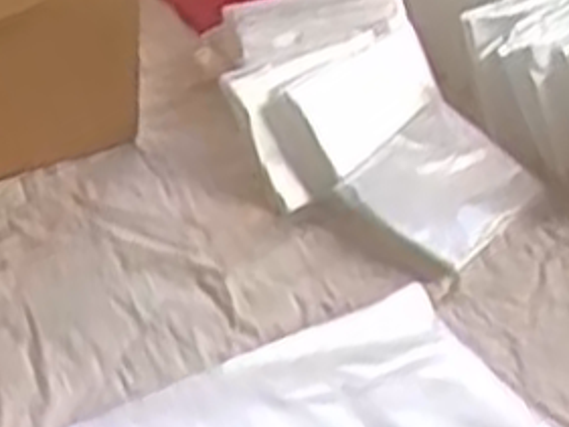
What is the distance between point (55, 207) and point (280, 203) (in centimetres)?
9.7

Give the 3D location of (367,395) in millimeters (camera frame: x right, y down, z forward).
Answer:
(30, 66, 500)

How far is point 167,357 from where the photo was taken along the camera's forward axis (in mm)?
526

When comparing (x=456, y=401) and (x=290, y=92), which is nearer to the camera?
(x=456, y=401)

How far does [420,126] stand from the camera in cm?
62.1

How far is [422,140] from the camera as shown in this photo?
61.5cm

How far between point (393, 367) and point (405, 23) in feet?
0.670

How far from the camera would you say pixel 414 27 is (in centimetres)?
66.5

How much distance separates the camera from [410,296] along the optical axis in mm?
534

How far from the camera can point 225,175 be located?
2.013 feet

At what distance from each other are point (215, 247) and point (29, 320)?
0.090 metres

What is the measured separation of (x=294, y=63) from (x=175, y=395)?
193 millimetres

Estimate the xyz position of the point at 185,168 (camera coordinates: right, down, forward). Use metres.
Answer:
(-0.045, -0.020, 0.620)

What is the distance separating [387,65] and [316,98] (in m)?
0.042

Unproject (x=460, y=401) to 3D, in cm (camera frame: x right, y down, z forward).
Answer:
(6.3, 6.8, 49.4)

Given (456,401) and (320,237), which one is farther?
(320,237)

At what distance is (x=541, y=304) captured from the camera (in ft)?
1.863

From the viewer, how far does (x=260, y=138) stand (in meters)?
0.613

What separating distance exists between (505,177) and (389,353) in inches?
5.48

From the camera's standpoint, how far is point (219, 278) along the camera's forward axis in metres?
0.556
